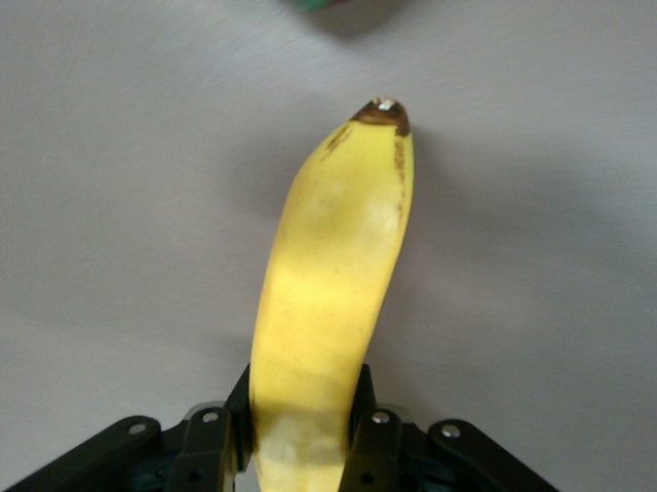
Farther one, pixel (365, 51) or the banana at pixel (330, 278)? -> Pixel (365, 51) is further away.
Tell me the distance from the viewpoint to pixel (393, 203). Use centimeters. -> I'd estimate 10.5 cm.
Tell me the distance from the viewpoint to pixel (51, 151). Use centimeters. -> That's 16.2 cm.
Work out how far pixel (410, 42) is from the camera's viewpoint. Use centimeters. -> The depth is 13.2 cm.
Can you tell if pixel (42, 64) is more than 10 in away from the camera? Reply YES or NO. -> NO.
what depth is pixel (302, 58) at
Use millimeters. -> Somewhere near 138 mm.
